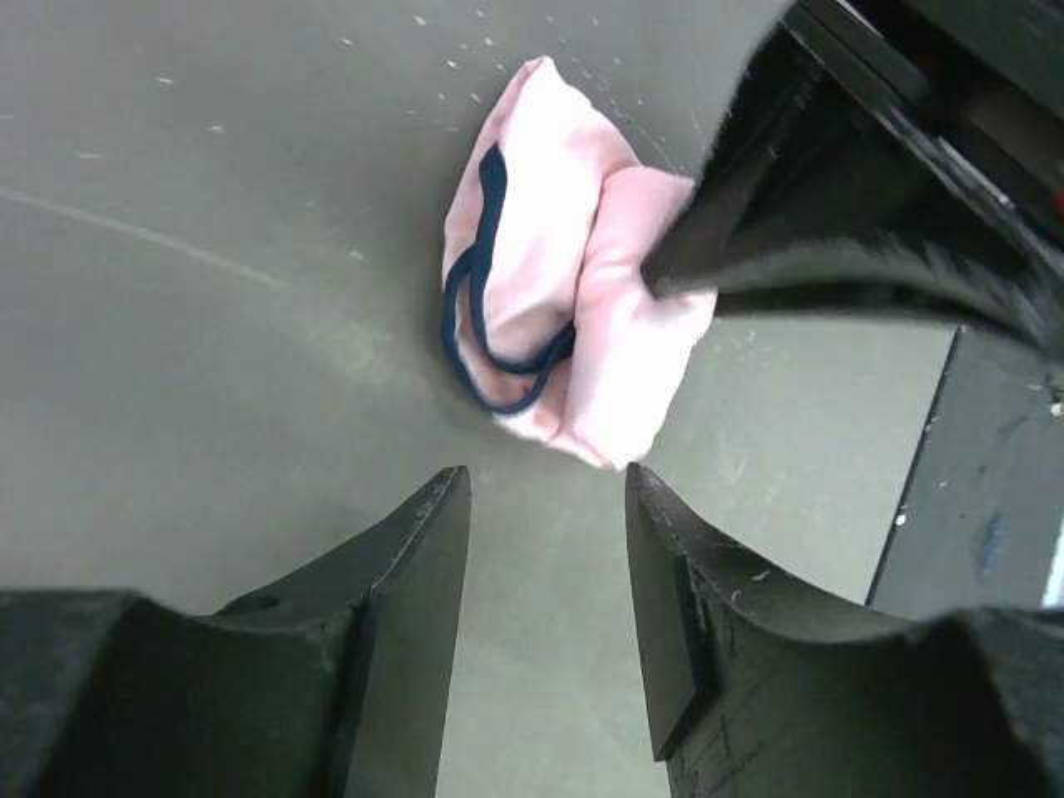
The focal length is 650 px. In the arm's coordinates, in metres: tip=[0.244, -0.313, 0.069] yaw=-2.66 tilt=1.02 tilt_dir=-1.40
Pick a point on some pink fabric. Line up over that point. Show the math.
Pink fabric: at (586, 211)
Going straight down, the gripper lands at: (465, 475)
Error right in the picture ~ 0.034 m
Error up in the picture ~ 0.083 m
Picture right, in the arm's axes = (cos(yaw), sin(yaw)) = (cos(-2.66), sin(-2.66)) = (-0.886, -0.463)
Picture up, in the arm's axes = (-sin(yaw), cos(yaw)) = (0.463, -0.886)
Move = error right * picture right + error up * picture up = 0.034 * (-0.886, -0.463) + 0.083 * (0.463, -0.886) = (0.008, -0.089) m
Target = tip + move = (0.244, -0.313) + (0.008, -0.089) = (0.252, -0.402) m
Length of the move = sqrt(0.008**2 + (-0.089)**2) = 0.089 m
Lined up already (within 0.02 m)? 0.089 >= 0.02, so no
